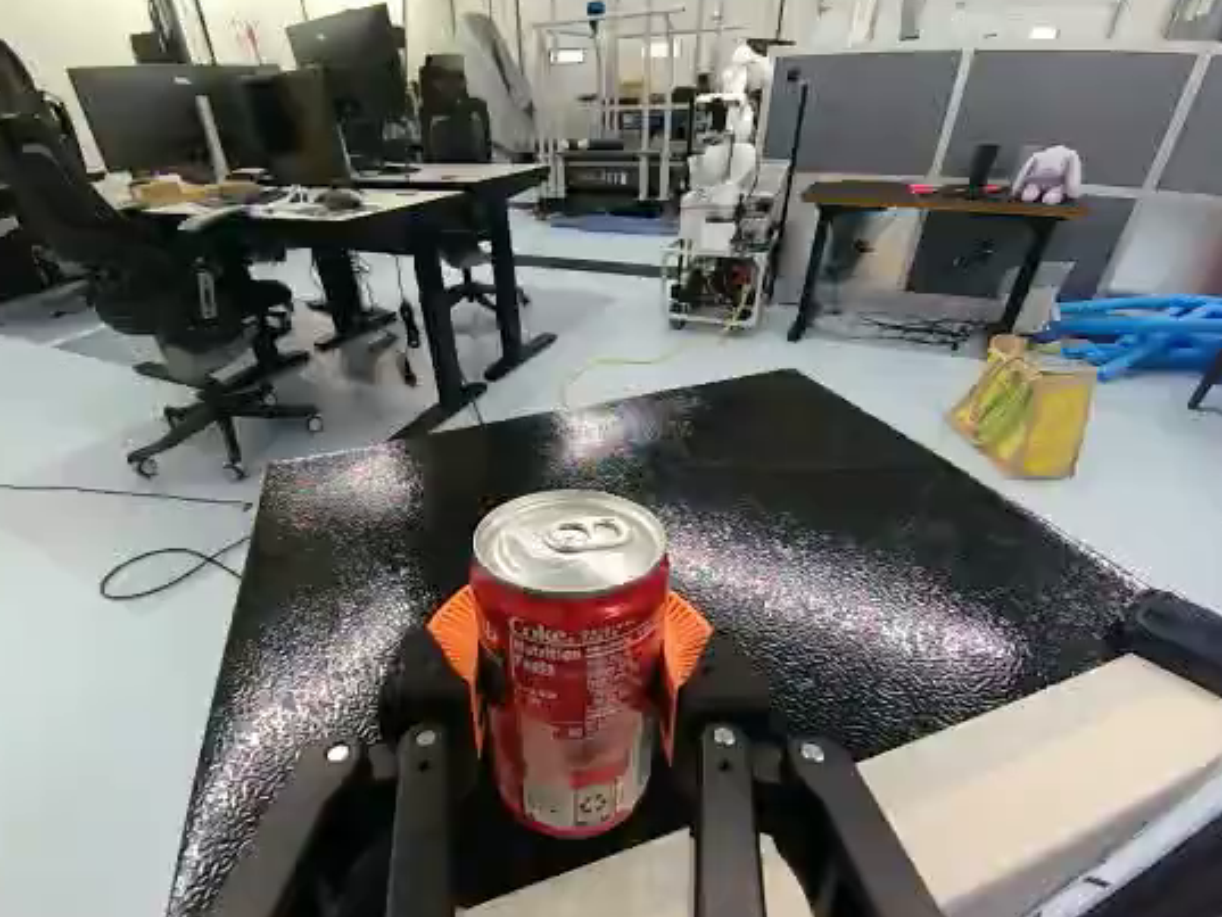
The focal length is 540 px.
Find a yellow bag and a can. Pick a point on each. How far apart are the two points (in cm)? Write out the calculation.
Yellow bag: at (1022, 412), depth ≈ 174.8 cm
Can: at (567, 574), depth ≈ 14.7 cm
Offset across the image ≈ 151.2 cm
Depth offset = 174.8 − 14.7 = 160.1 cm
Distance = √(offset across the image² + depth offset²) = √(151.2² + 160.1²) = 220.2 cm
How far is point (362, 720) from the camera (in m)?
0.234
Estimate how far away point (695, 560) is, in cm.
31.1
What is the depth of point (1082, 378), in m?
1.645
